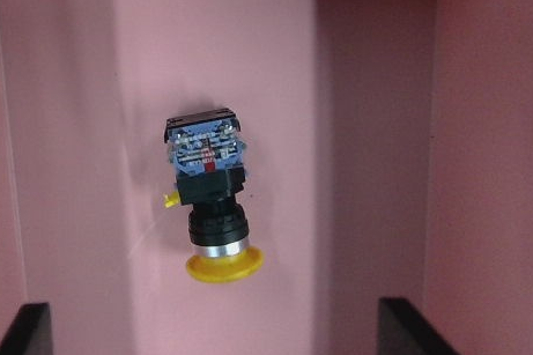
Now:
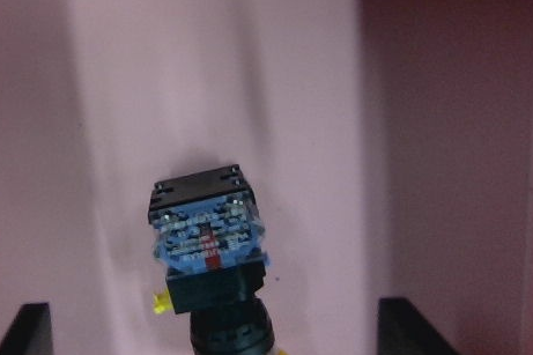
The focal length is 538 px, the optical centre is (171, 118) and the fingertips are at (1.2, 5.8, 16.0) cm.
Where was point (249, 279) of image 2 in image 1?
[234, 180]
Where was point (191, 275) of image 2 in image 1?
[194, 176]
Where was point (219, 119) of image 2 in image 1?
[215, 75]
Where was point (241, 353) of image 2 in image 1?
[225, 234]
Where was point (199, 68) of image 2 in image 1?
[203, 38]
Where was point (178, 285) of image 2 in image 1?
[184, 183]
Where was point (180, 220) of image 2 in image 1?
[189, 136]
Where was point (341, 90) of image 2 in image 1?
[302, 59]
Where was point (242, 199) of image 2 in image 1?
[231, 125]
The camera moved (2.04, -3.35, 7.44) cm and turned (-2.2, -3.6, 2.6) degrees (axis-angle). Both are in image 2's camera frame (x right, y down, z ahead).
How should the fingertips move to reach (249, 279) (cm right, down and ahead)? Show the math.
Match in image 1: (234, 180)
Lens distortion: small
With the camera's turn undone = (234, 180) rotated by (2.2, 3.6, -2.6) degrees = (271, 156)
Parallax in y = 156 - 279 = -123 px
Pixels from centre = 156 - 118 = 38 px
Depth = (focal length * move down - pixels from centre * move ahead) / parallax = (538 * (-3.35) - 38 * 7.44) / (-123) = (-1802.3 - 282.72) / (-123) = -2085.02 / (-123) = 17.0 cm
Right of the camera = (x - centre x) * depth / focal length = (249 - 171) * 17.0 / 538 = 2.5 cm
Down from the camera = (y - centre y) * depth / focal length = (279 - 118) * 17.0 / 538 = 5.1 cm
From the fingertips = (right, down, depth) - fingertips = (2.5, 5.1, 17.0) - (1.2, 5.8, 16.0) = (1.3, -0.7, 1.0) cm
Would the fingertips close on that exact spot? maybe
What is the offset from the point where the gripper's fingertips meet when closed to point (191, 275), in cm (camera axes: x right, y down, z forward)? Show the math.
Match in image 1: (194, 176)
Lens distortion: small
With the camera's turn undone = (194, 176) rotated by (2.2, 3.6, -2.6) degrees = (230, 154)
Parallax in y = 154 - 275 = -121 px
Pixels from centre = 154 - 118 = 36 px
Depth = (focal length * move down - pixels from centre * move ahead) / parallax = (538 * (-3.35) - 36 * 7.44) / (-121) = (-1802.3 - 267.84) / (-121) = -2070.14 / (-121) = 17.1 cm
Right of the camera = (x - centre x) * depth / focal length = (191 - 171) * 17.1 / 538 = 0.6 cm
Down from the camera = (y - centre y) * depth / focal length = (275 - 118) * 17.1 / 538 = 5.0 cm
From the fingertips = (right, down, depth) - fingertips = (0.6, 5.0, 17.1) - (1.2, 5.8, 16.0) = (-0.6, -0.8, 1.1) cm
Would the fingertips close on that exact spot? maybe
